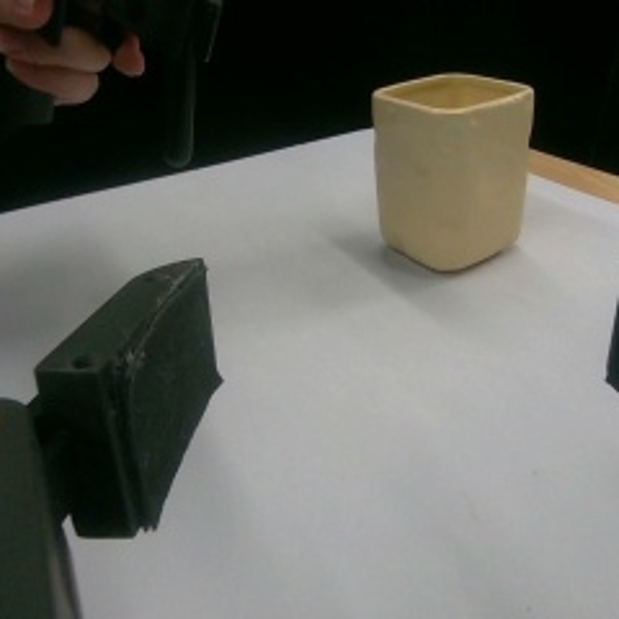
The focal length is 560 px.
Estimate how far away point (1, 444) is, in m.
0.061
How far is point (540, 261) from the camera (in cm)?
39.3
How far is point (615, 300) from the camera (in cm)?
34.7
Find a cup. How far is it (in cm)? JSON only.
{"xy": [455, 166], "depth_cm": 33.4}
